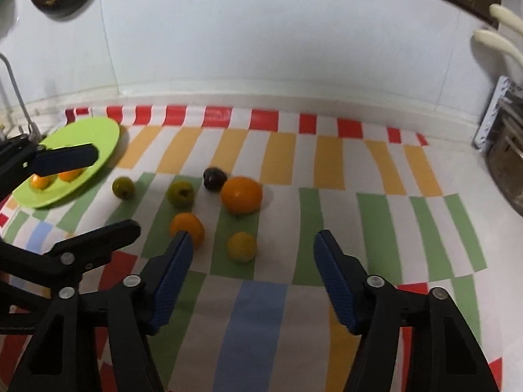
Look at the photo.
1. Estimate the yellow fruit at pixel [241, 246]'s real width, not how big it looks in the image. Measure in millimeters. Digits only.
25
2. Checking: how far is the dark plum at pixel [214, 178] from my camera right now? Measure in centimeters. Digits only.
24.7
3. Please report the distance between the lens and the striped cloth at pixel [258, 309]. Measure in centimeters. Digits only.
16.3
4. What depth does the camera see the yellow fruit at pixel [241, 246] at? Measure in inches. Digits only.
7.3
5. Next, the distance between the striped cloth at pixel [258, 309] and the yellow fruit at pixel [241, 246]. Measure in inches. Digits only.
2.1
